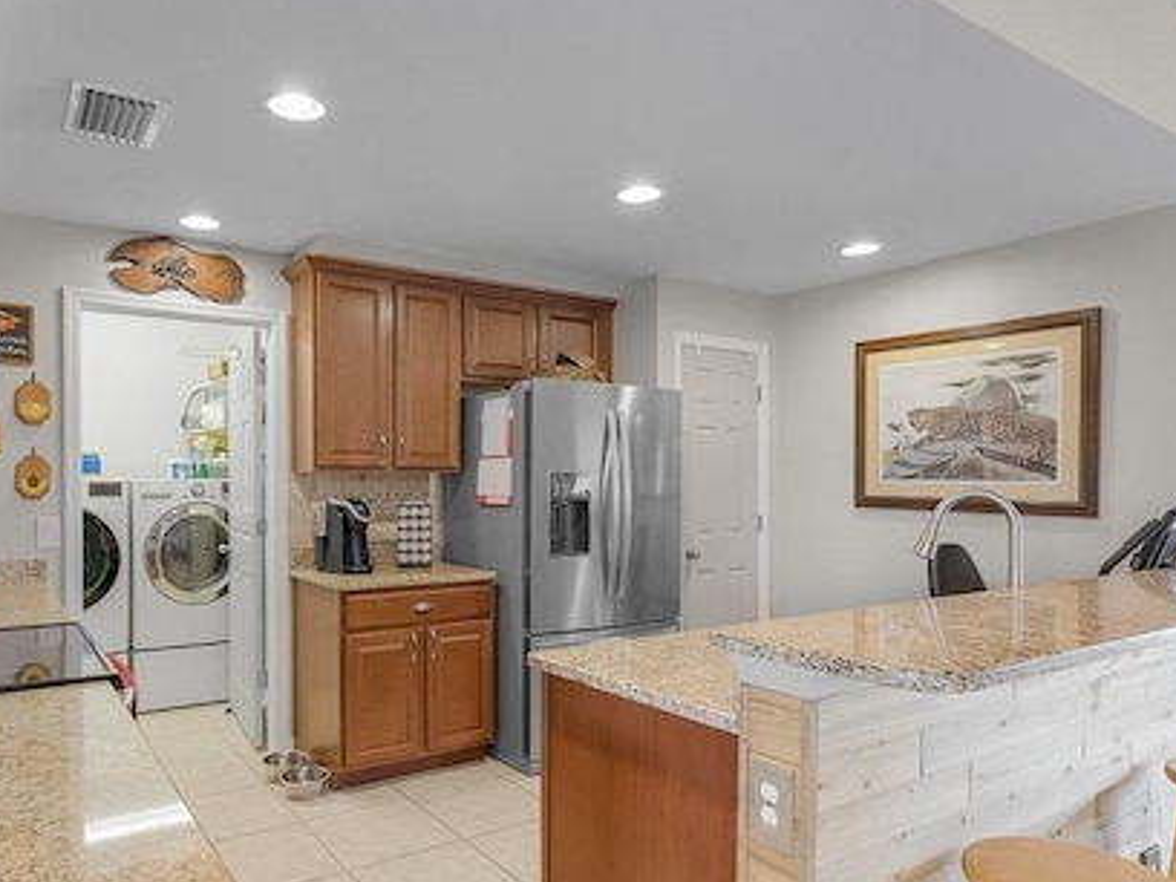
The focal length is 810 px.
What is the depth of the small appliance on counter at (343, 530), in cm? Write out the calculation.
Endpoints: (344, 498), (344, 574)
Physical size ≈ 35.4 cm
Apparent size = 574 - 498 = 76 px
Depth = focal length × physical size / apparent size = 810 × 35.4 / 76 = 377.3 cm
